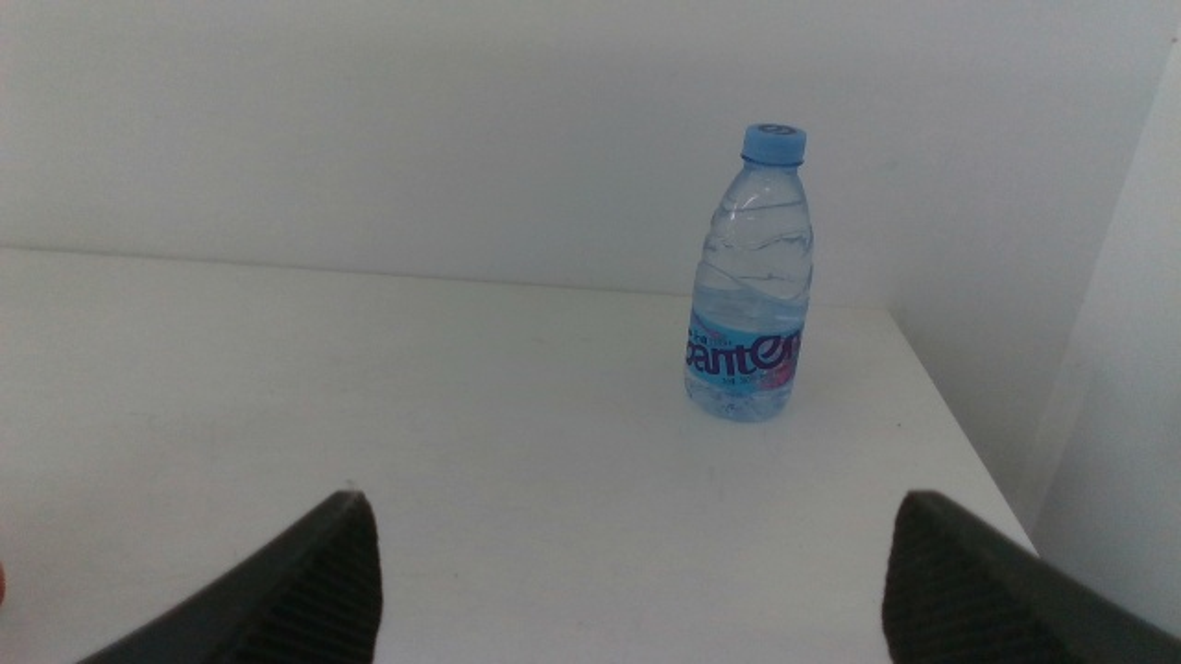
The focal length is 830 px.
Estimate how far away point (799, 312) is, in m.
0.463
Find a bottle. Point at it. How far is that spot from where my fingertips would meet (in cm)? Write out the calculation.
Where the fingertips would meet: pixel (636, 552), depth ≈ 11.9 cm
Bottle: pixel (751, 283), depth ≈ 44.7 cm
Forward = object depth - fingertip depth = 44.7 - 11.9 = 32.8 cm
Right of the fingertips ≈ 8.0 cm
Down from the fingertips ≈ -5.7 cm
Straight-line distance = sqrt(forward^2 + right^2 + down^2) = sqrt(32.8^2 + 8.0^2 + (-5.7)^2) = 34.2 cm
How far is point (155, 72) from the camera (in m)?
0.598
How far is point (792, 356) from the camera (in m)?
0.477
